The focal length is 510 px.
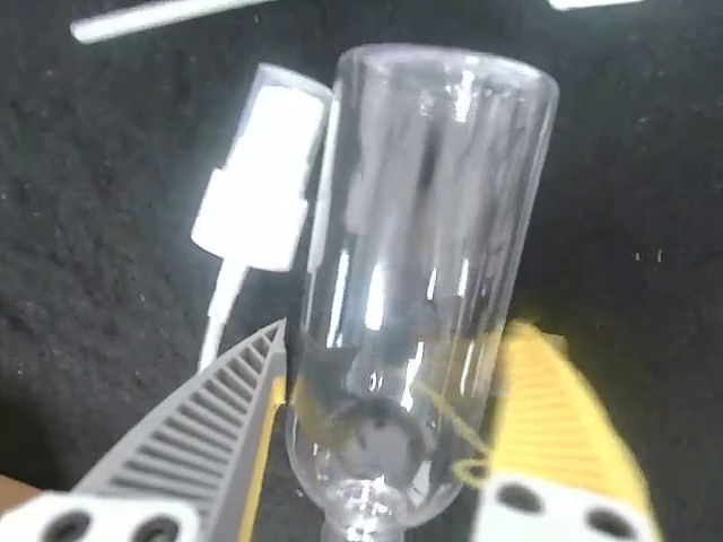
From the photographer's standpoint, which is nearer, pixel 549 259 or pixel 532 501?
pixel 532 501

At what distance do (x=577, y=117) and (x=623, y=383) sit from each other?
0.225 ft

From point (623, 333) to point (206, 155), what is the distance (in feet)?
0.389

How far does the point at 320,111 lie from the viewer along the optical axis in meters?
0.130

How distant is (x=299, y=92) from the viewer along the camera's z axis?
0.421 feet

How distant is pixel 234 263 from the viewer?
141 millimetres

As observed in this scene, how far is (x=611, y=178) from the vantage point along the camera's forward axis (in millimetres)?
127

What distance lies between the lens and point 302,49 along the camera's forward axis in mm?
133

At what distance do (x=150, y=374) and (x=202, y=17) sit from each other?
10.0cm

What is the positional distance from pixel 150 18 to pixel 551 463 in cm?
14.0

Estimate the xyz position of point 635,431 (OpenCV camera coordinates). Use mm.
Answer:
(75, 44, 135)

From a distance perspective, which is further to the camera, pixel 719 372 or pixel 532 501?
pixel 719 372

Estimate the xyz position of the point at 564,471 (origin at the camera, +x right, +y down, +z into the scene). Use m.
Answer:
(0.035, 0.034, 0.084)

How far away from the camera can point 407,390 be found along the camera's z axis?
0.101m

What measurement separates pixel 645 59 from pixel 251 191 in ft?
0.327

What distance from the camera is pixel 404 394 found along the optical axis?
0.101 metres

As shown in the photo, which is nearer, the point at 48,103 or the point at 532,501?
the point at 532,501

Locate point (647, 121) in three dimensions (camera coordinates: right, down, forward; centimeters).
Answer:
(7.2, -3.4, 12.4)

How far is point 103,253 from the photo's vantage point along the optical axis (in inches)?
5.79

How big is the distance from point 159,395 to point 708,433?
15.0 centimetres

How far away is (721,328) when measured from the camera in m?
0.129
